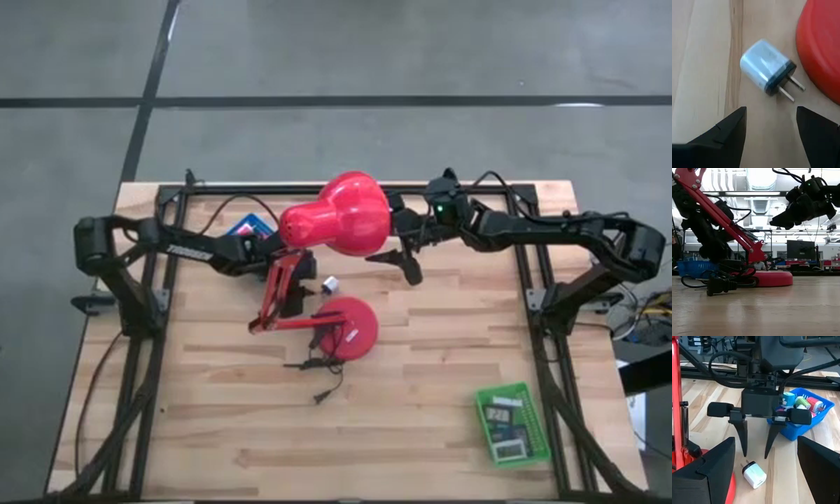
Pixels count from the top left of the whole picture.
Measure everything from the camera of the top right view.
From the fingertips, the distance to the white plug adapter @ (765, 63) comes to 3.5 centimeters.
